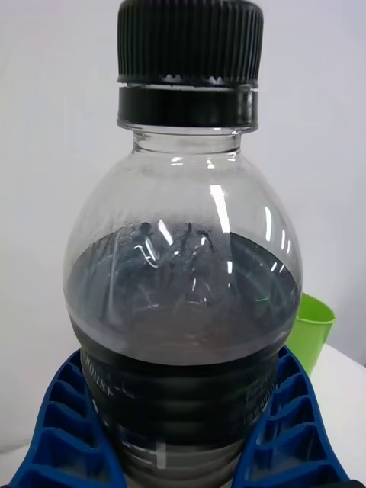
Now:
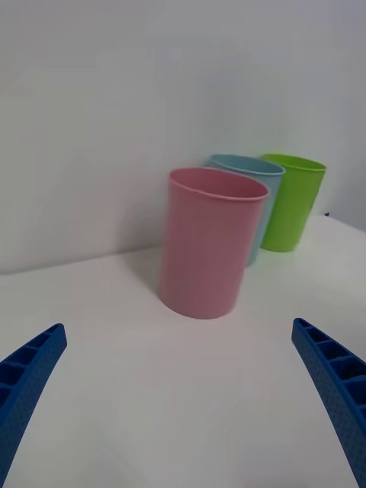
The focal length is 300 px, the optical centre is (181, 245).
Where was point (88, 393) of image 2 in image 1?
out of view
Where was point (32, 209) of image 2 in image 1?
out of view
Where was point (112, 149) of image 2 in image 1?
[51, 303]
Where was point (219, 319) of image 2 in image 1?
out of view
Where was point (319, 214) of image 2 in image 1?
hidden
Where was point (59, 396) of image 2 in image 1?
out of view
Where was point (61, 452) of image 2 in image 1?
out of view
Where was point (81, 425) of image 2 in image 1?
out of view
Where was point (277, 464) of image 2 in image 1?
out of view
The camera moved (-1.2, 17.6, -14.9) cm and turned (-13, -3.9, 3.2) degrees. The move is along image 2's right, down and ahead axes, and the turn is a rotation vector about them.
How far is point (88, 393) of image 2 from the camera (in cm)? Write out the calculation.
Same point in image 1: out of view, so can't triangulate
Depth ~ 36.7 cm
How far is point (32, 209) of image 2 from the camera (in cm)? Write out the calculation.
Same point in image 1: out of view, so can't triangulate
Depth ~ 53.3 cm
